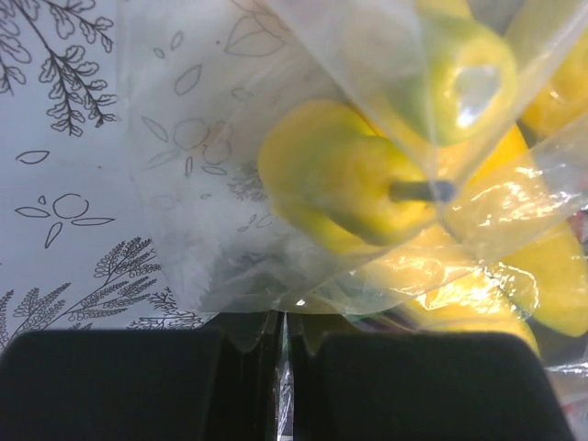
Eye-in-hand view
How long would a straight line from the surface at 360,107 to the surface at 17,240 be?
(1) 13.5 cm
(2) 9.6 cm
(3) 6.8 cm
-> (2)
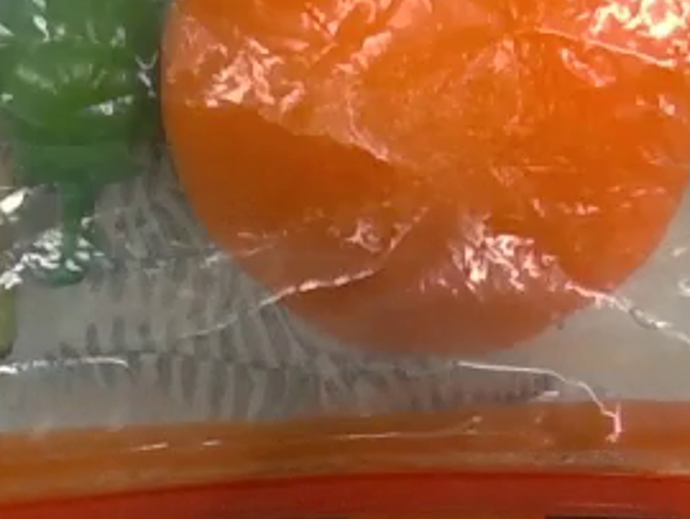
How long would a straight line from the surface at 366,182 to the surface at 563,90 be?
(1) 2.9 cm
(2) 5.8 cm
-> (1)
